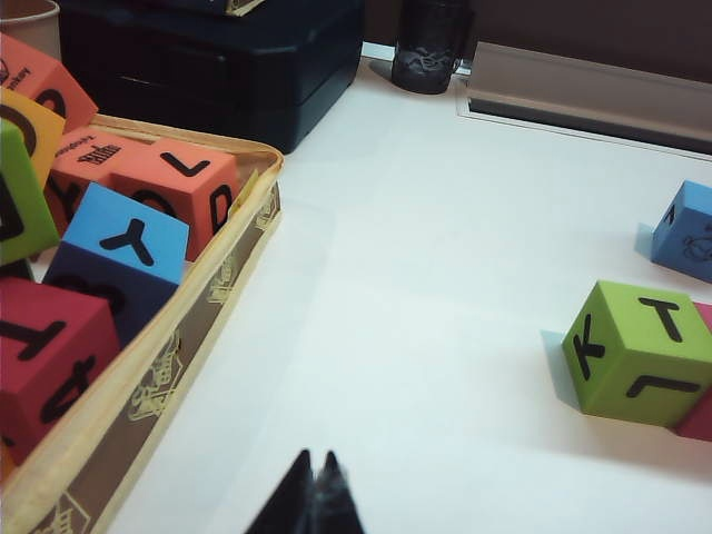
What left-right shift would put the TCP in line with the blue block at [683, 233]? (in centimeters) Reply in plain English.

I'd say 23.6 centimetres right.

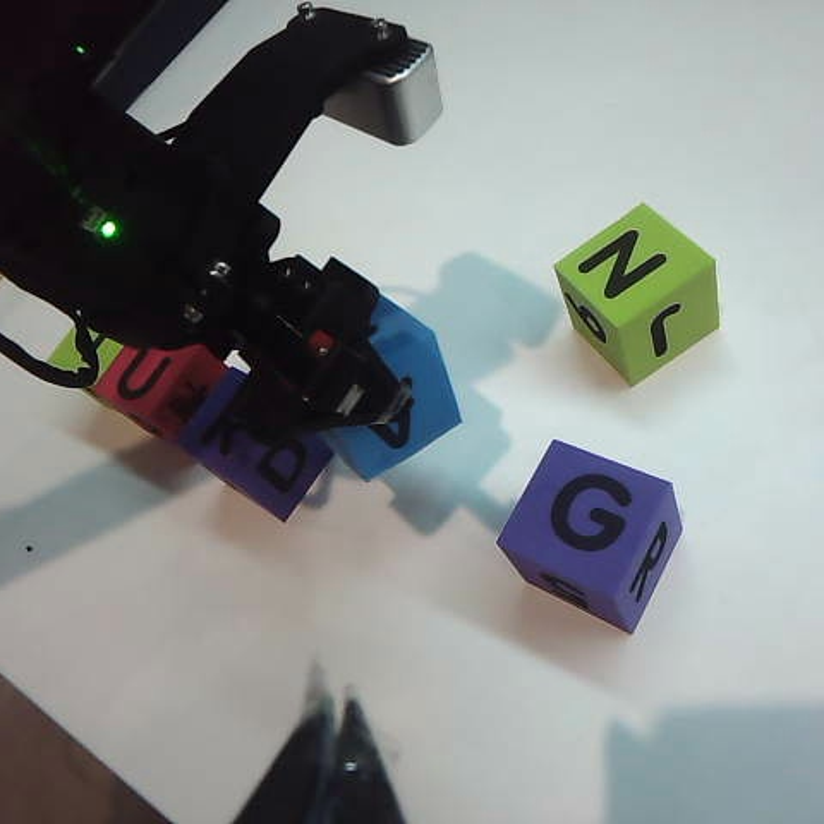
What left-right shift would put the TCP in line with the purple block at [591, 533]? (in centimeters) Reply in plain English.

I'd say 7.5 centimetres right.

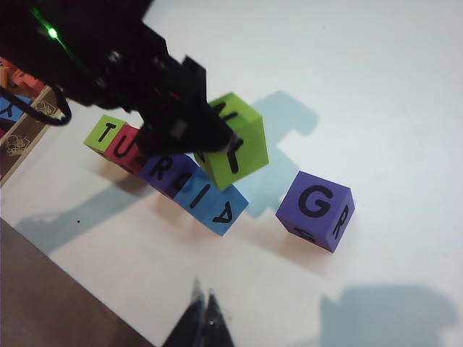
What left-right shift would put the TCP in line with the purple block at [317, 207]? (in centimeters) Reply in plain English.

I'd say 7.8 centimetres right.

